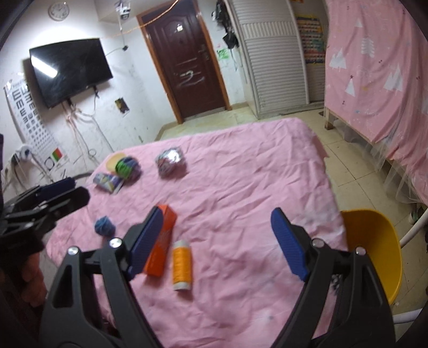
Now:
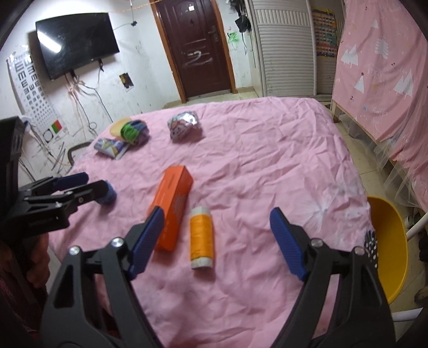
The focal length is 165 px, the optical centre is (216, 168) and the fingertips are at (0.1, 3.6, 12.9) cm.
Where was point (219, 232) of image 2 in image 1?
[196, 261]
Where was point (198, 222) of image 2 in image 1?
[178, 253]
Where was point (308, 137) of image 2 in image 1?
[282, 166]
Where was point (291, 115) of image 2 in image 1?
[268, 143]
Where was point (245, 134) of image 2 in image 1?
[224, 168]
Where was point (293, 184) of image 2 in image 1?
[261, 218]
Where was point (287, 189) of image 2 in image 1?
[255, 222]
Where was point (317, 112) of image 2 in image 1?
[295, 136]
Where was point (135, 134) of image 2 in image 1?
[128, 171]
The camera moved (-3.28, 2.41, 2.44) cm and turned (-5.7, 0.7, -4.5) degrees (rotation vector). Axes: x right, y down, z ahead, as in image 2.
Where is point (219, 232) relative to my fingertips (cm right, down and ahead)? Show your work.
In image 1: (196, 261)
Lens distortion: too large to triangulate
Estimated depth: about 13.8 cm
Right of the camera: about 0.2 cm
Down from the camera: about 5.7 cm
From the fingertips = (right, down, depth) - fingertips = (0.2, 5.7, 13.8) - (0.1, 3.6, 12.9) = (0.1, 2.1, 0.9) cm
Would closing now pinch that exact spot? no
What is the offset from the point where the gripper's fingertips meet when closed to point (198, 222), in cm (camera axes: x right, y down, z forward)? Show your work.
In image 1: (178, 253)
Lens distortion: too large to triangulate
Estimated depth: about 13.8 cm
Right of the camera: about -1.6 cm
Down from the camera: about 4.7 cm
From the fingertips = (right, down, depth) - fingertips = (-1.6, 4.7, 13.8) - (0.1, 3.6, 12.9) = (-1.7, 1.1, 0.9) cm
Would closing now pinch that exact spot? maybe
